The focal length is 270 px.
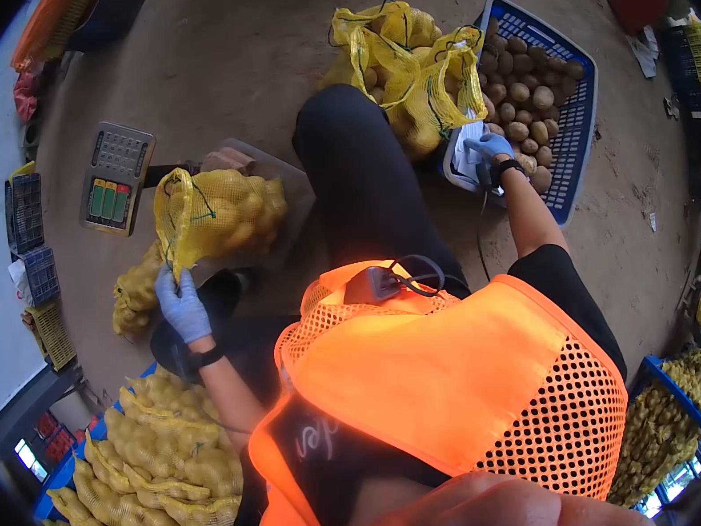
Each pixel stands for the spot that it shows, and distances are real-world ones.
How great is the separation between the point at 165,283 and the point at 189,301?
0.173ft

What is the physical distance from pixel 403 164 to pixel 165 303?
432 millimetres

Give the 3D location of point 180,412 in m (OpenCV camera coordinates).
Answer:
(-0.481, 0.425, 0.573)

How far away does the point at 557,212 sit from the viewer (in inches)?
20.74

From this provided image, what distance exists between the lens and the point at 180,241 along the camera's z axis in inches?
14.19

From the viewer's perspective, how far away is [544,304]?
0.159 metres

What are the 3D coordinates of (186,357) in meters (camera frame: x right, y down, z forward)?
(-0.273, 0.160, 0.378)

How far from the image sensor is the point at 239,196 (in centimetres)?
49.8

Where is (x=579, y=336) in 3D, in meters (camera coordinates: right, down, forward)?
(0.164, 0.054, 0.139)

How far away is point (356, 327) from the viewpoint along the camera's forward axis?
25.1 centimetres

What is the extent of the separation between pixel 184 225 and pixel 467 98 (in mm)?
527

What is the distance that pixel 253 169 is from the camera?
0.707 m

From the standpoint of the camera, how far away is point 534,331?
15.5 cm

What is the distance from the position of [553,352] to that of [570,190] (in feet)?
1.826

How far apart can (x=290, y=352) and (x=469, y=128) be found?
60.3cm

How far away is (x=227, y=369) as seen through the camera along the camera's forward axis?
0.389 metres

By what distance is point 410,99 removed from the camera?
42.9 cm
